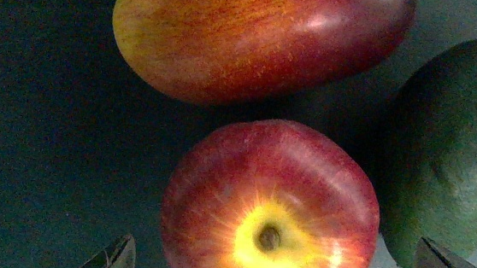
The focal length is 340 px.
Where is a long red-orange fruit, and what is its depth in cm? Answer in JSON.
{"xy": [262, 27], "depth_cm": 11.0}
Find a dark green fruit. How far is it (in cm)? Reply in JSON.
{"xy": [456, 151], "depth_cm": 11.1}
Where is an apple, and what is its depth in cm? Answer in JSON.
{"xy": [270, 226], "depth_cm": 9.9}
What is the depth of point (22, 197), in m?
0.17
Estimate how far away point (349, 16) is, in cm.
11.1
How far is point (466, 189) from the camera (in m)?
0.11
